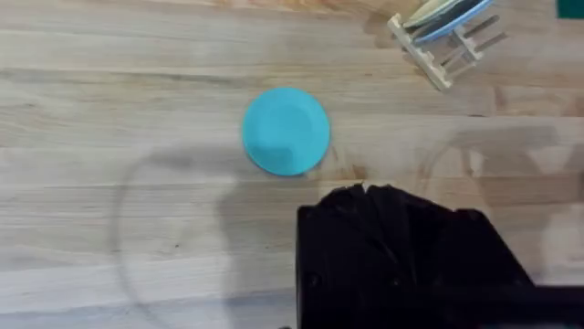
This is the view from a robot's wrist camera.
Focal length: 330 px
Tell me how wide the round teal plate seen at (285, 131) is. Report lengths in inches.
Approx. 5 inches.
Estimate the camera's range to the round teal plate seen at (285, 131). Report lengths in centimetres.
Approx. 43 centimetres.
